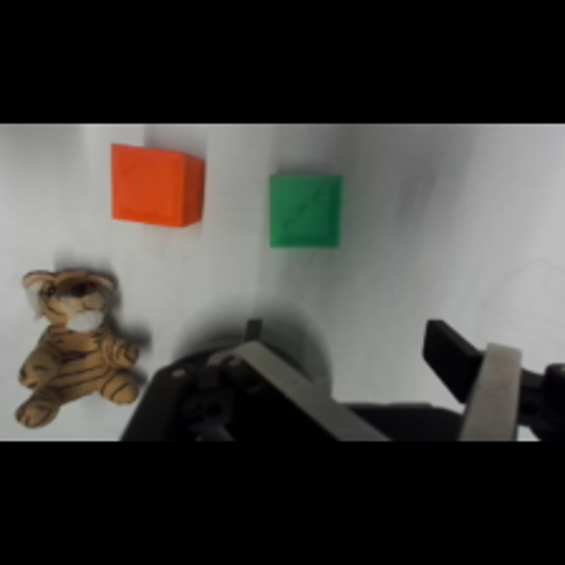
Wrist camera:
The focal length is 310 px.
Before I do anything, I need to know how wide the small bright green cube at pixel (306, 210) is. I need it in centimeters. 4.9
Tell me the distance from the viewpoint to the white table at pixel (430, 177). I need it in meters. 0.262
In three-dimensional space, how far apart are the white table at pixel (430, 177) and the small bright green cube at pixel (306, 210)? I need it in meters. 0.122
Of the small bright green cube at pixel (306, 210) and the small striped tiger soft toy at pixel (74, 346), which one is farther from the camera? small striped tiger soft toy
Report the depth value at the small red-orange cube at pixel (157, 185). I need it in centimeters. 22.1
